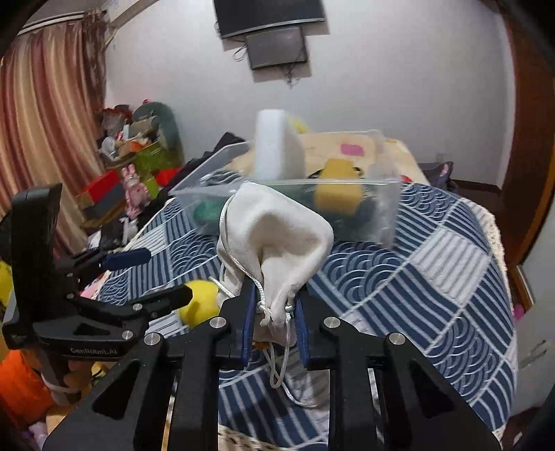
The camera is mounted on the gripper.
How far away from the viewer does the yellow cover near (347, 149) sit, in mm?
About 290 mm.

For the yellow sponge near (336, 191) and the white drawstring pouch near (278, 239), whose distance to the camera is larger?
The yellow sponge.

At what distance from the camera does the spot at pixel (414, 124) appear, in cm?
About 117.6 cm.

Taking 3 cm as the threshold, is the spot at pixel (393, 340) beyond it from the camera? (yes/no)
Yes.

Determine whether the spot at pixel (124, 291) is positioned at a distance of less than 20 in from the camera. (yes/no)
Yes.

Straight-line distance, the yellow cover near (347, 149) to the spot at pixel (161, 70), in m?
About 1.868 m.

